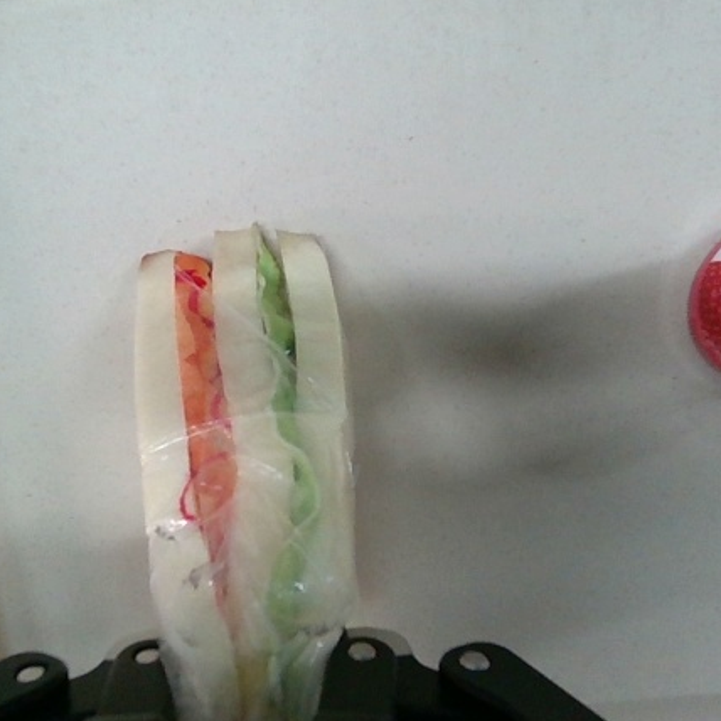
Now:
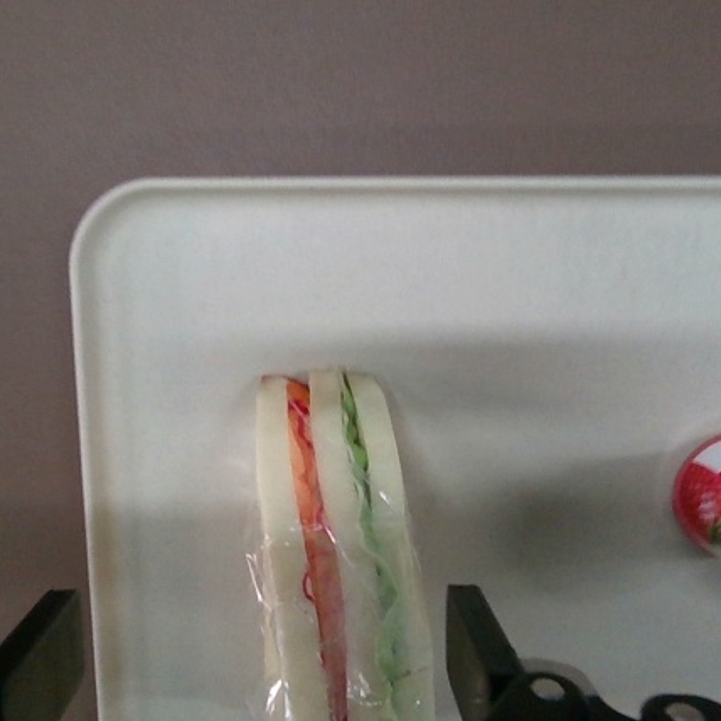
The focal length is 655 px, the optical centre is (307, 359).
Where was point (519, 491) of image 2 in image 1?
[487, 340]
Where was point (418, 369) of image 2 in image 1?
[328, 191]
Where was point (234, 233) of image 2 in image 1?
[46, 33]
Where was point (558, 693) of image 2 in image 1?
on the gripper
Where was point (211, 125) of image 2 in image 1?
out of view
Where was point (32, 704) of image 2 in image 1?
on the gripper
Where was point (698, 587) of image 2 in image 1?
out of view
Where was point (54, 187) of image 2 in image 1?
out of view
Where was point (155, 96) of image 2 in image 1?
out of view
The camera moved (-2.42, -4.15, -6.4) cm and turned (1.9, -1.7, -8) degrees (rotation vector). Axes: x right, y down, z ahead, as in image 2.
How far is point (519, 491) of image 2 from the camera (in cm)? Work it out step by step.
Match in image 1: (487, 340)
Lens distortion: small
Without the rotation = (487, 340) rotated by (-1.9, 1.7, 8) degrees = (507, 388)
Disparity in y = 388 - 491 = -103 px
Pixels from centre = 388 - 359 = 29 px
Depth = (focal length · move down - pixels from centre · move ahead) / disparity = (655 · (-4.15) - 29 · (-6.4)) / (-103) = (-2718.25 - (-185.6)) / (-103) = -2532.65 / (-103) = 24.6 cm
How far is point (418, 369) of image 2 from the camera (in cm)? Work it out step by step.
Match in image 1: (328, 191)
Lens distortion: small
Without the rotation = (328, 191) rotated by (-1.9, 1.7, 8) degrees = (369, 219)
Disparity in y = 219 - 369 = -150 px
Pixels from centre = 219 - 359 = -140 px
Depth = (focal length · move down - pixels from centre · move ahead) / disparity = (655 · (-4.15) - (-140) · (-6.4)) / (-150) = (-2718.25 - 896) / (-150) = -3614.25 / (-150) = 24.1 cm
